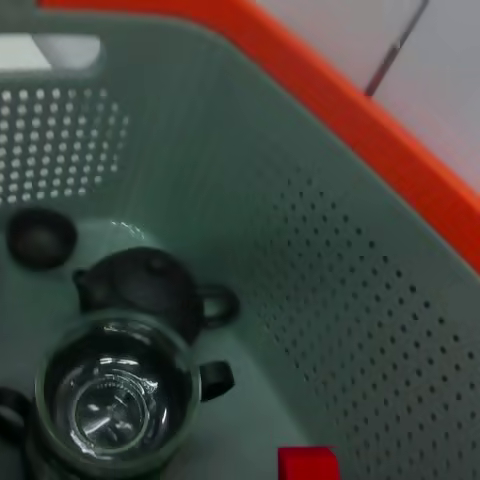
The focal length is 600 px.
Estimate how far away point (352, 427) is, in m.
0.358
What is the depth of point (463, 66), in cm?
31.6
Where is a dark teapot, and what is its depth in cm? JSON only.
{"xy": [151, 285], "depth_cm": 37.8}
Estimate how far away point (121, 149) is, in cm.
41.7
